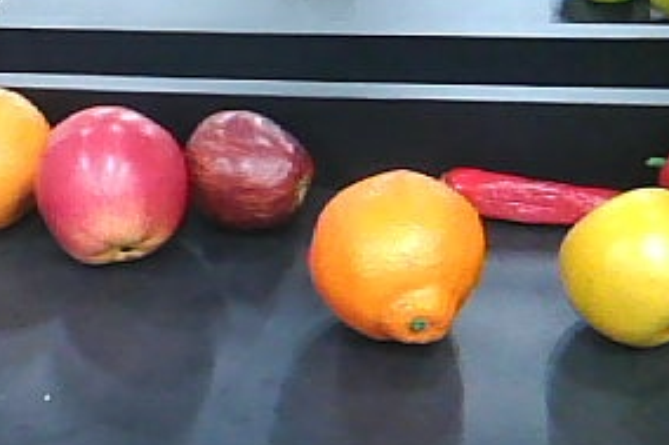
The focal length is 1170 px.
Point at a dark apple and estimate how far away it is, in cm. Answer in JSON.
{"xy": [248, 165], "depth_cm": 70.8}
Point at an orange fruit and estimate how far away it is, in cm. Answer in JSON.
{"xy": [399, 241], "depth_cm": 59.6}
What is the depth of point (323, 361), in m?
0.64
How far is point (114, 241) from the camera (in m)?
0.69
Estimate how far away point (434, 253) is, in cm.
59.8
